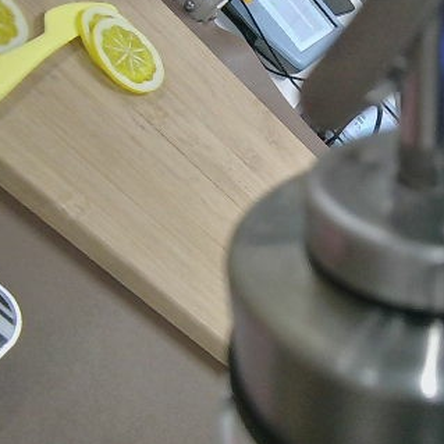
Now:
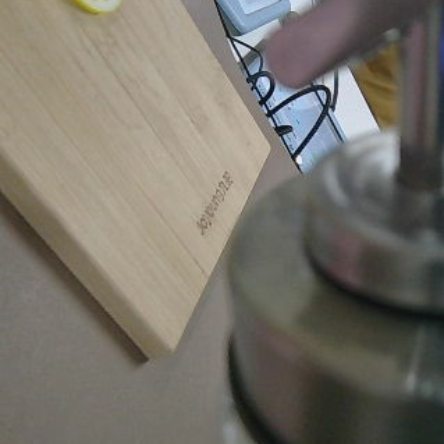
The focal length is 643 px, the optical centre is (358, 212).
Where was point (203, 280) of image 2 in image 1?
hidden
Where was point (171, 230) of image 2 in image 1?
hidden
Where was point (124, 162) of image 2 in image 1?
[186, 212]
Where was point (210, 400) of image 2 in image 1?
hidden
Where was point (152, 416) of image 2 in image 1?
hidden
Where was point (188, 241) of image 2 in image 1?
hidden
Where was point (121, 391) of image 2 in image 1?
[213, 403]
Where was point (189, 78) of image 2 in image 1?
[238, 127]
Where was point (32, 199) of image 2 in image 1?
[111, 258]
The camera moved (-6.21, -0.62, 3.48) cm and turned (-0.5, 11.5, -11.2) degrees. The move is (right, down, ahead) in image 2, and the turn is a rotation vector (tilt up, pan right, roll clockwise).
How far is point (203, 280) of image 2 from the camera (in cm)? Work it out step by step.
Same point in image 1: hidden, so can't triangulate
Estimated depth ≈ 39.2 cm
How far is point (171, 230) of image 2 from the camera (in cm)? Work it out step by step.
Same point in image 1: hidden, so can't triangulate
Estimated depth ≈ 37.9 cm
